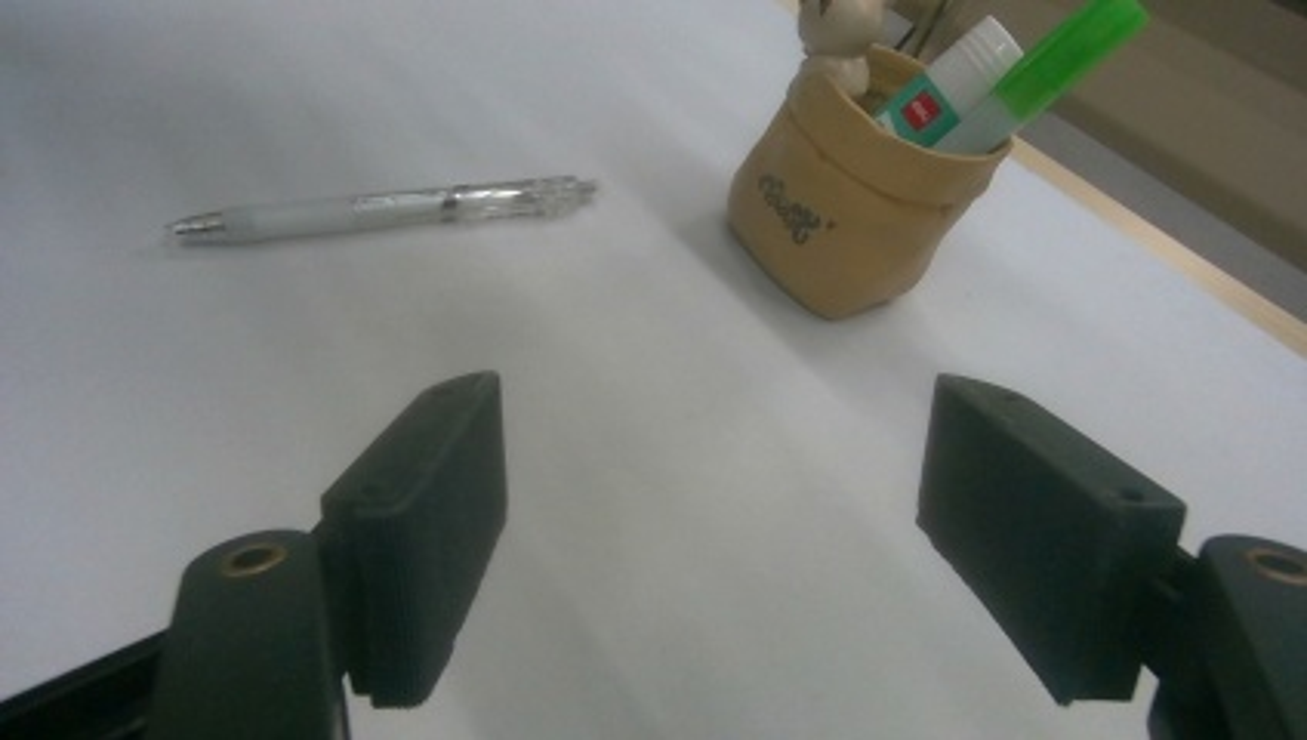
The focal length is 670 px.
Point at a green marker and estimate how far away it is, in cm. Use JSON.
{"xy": [1006, 103], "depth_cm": 20.9}
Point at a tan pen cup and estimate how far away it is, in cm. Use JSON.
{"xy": [852, 198], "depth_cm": 22.7}
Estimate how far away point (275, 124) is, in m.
0.259
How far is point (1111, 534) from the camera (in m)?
0.067
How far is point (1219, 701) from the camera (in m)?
0.058
